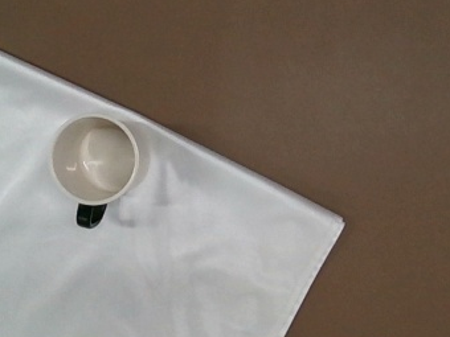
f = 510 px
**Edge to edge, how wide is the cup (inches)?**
3.8

